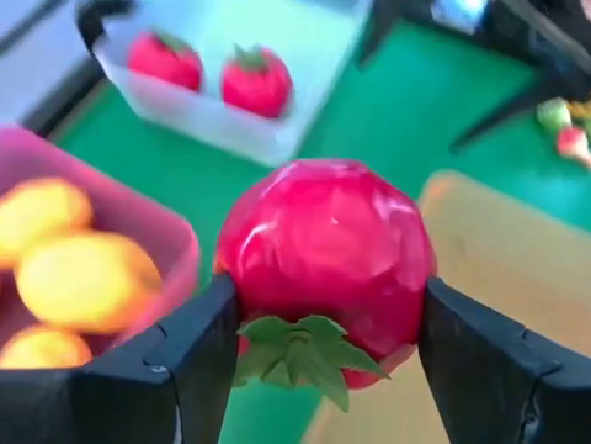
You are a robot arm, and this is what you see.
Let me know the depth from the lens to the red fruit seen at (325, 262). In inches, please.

About 3.6 inches

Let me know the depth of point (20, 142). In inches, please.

About 12.1 inches

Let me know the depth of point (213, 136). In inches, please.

About 14.4 inches

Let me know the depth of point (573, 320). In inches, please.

About 12.4 inches

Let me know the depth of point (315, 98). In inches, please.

About 13.2 inches

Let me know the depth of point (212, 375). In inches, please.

About 3.0 inches

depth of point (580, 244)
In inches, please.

About 11.4 inches

